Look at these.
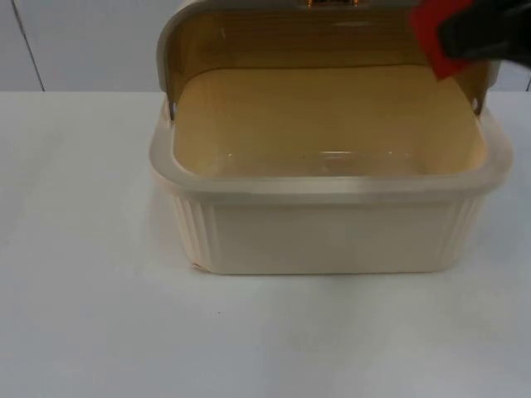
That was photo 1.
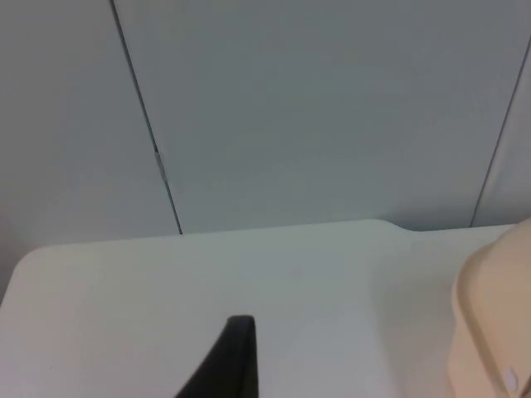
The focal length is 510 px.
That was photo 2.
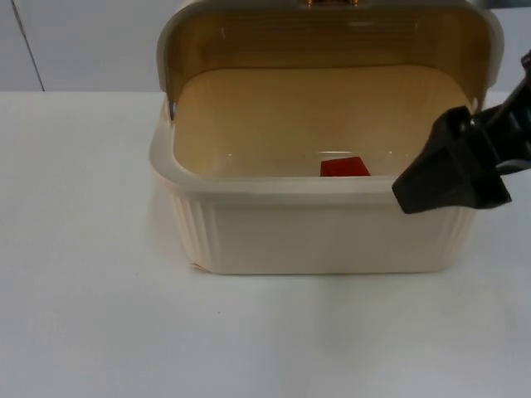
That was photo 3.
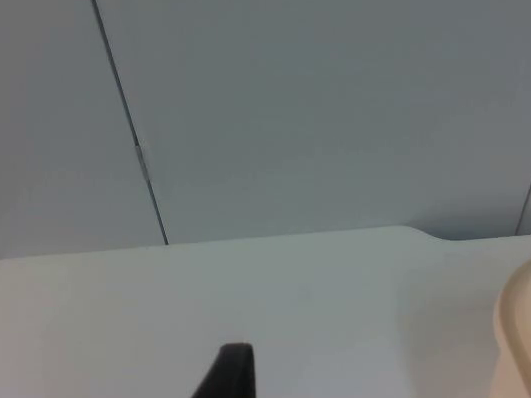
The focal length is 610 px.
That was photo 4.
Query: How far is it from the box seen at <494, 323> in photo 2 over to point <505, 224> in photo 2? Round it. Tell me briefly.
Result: approx 36 centimeters
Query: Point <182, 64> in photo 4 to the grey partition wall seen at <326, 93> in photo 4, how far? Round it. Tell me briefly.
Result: Around 13 centimeters, point to point.
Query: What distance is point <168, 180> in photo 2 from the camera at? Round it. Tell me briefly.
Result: Depth: 62 centimeters.
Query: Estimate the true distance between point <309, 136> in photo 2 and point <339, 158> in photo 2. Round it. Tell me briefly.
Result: Somewhere around 5 centimeters.
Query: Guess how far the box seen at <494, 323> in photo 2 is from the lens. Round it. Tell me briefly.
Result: Looks like 40 centimeters.
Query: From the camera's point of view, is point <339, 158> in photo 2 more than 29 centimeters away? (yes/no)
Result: Yes
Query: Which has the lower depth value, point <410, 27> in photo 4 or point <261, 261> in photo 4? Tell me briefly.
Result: Point <410, 27> in photo 4 is in front.
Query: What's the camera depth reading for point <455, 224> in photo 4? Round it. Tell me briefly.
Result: Somewhere near 69 centimeters.
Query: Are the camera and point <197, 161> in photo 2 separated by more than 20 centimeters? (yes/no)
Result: Yes
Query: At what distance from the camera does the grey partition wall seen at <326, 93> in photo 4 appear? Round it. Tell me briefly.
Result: Depth: 55 centimeters.
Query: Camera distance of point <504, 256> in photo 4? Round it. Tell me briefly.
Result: It's 65 centimeters away.
